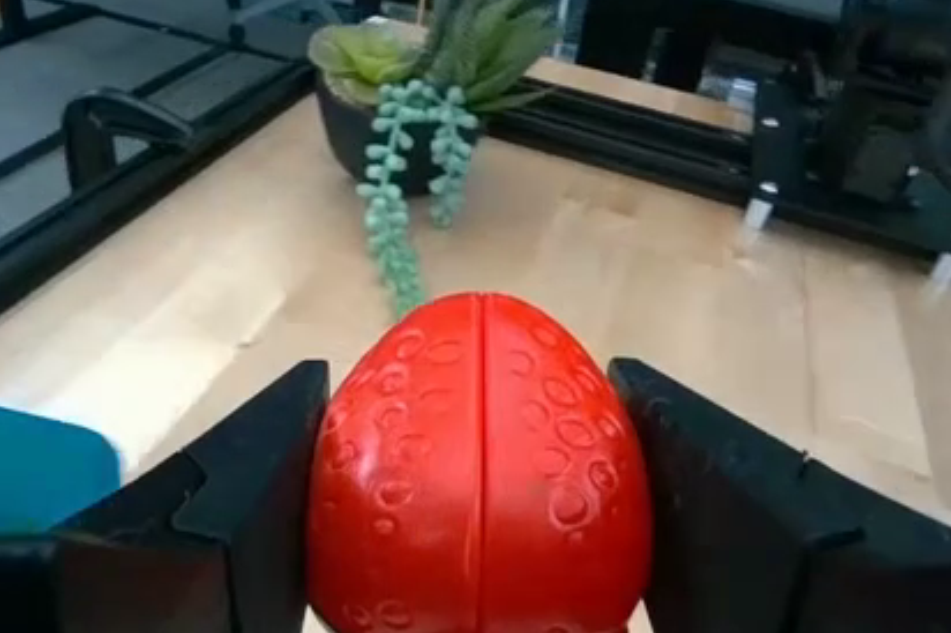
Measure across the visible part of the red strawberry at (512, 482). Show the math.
Real span ≈ 3.7 cm
Opposite edges: (310, 482), (647, 482)
Span in pixels = 647 - 310 = 337 px
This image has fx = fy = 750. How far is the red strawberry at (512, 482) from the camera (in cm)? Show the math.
Distance from the camera = focal length × real span / span in pixels = 750 × 3.7 / 337 = 8.2 cm
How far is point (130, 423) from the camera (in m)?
0.28
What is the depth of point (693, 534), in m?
0.08
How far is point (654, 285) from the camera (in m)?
0.39
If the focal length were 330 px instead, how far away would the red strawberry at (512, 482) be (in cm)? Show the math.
Distance from the camera = focal length × real span / span in pixels = 330 × 3.7 / 337 = 3.6 cm
